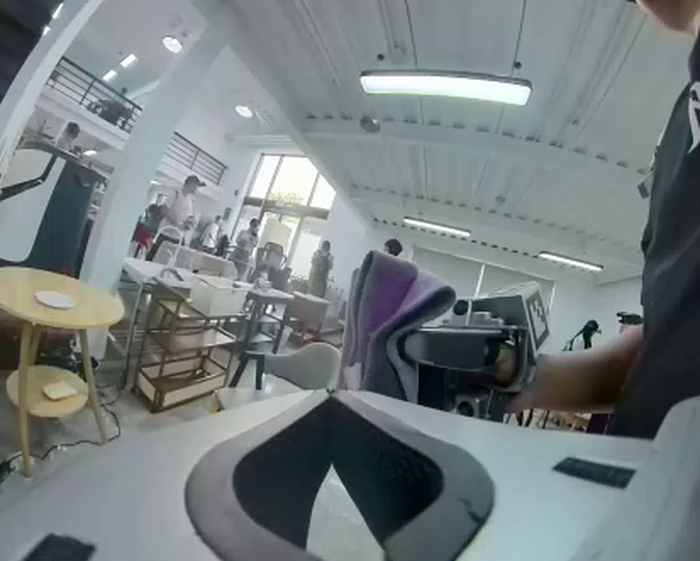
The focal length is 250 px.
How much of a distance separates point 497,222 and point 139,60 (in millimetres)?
7912

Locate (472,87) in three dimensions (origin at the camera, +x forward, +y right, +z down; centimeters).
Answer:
(130.7, 80.3, -121.7)

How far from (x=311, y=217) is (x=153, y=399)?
412.8 centimetres

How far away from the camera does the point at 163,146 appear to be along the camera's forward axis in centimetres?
129.4

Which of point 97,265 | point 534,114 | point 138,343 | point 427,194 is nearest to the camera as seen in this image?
point 97,265

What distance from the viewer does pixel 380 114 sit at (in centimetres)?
226.2

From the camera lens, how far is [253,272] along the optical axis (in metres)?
3.838

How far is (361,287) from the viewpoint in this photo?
18.5cm

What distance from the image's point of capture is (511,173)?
254.1cm

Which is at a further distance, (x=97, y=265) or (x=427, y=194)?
(x=427, y=194)

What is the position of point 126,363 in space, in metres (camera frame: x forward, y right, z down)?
(1.284, -1.426, 0.567)

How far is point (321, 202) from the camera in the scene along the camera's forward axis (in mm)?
4837

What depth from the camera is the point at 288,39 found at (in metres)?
1.516

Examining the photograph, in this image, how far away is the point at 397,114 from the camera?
2.197 meters

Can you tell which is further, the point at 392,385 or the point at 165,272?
the point at 165,272

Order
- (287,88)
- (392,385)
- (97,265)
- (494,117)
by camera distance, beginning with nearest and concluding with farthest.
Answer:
(392,385) → (97,265) → (494,117) → (287,88)

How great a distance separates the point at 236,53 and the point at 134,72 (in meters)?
5.425

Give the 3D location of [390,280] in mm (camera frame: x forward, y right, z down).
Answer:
(186, 30, 0)

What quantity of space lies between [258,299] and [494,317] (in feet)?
8.034

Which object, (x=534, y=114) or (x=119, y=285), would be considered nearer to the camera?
(x=119, y=285)

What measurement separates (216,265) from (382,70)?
2.382 m

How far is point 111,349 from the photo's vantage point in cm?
134.1

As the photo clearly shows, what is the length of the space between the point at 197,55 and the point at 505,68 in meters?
2.171
